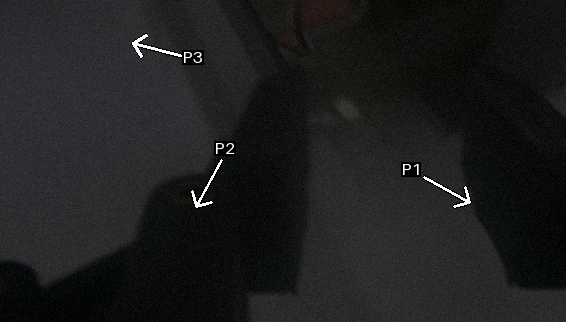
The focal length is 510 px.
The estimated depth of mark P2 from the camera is 7 cm.
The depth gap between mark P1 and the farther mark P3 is 5 cm.
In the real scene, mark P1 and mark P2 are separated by 13 cm, point to point.
